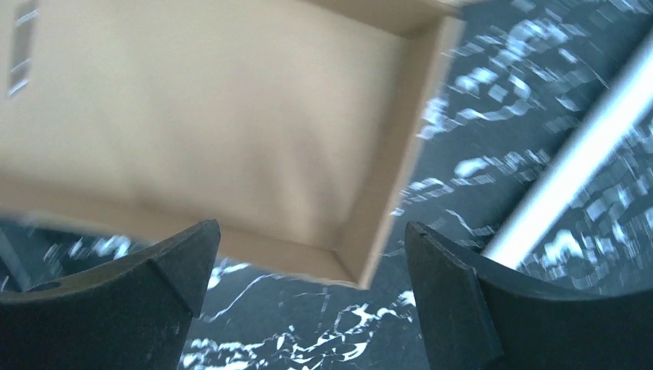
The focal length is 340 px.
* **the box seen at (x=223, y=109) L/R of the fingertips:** left
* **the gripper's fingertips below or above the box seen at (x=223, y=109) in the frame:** below
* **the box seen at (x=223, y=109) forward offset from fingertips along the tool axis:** 12 cm
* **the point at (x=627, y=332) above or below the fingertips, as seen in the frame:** below
